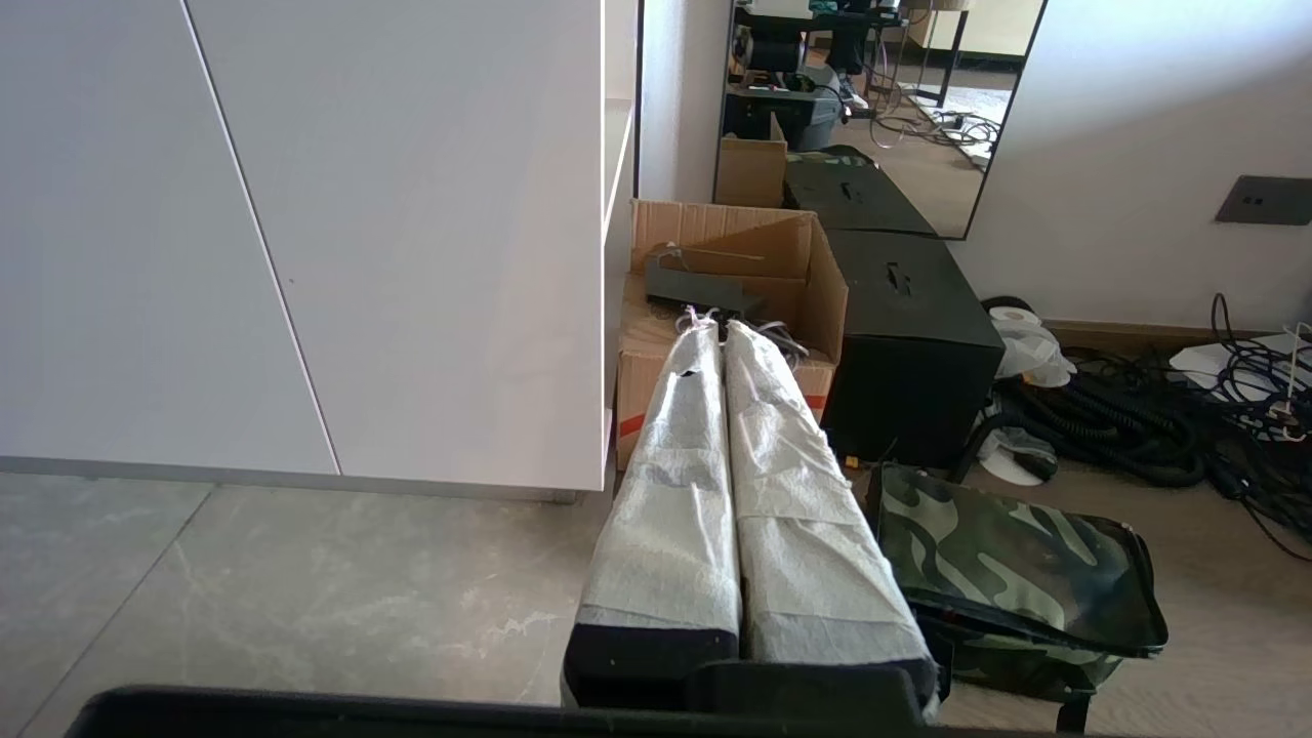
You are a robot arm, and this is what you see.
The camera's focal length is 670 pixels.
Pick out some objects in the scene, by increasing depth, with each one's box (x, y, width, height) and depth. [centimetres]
white cabinet: [190, 0, 424, 489]; 64.1 cm
camouflage bag: [868, 464, 299, 267]; 73.5 cm
white cabinet: [0, 0, 335, 474]; 75.6 cm
black storage box: [822, 231, 182, 236]; 98.4 cm
cardboard box: [615, 201, 233, 268]; 111.2 cm
white plastic bag: [993, 317, 84, 70]; 116.1 cm
rectangular mirror: [722, 0, 322, 239]; 117.2 cm
black wall socket: [1216, 175, 96, 50]; 124.3 cm
cardboard box: [714, 114, 73, 94]; 135.0 cm
black storage box: [785, 161, 152, 75]; 139.5 cm

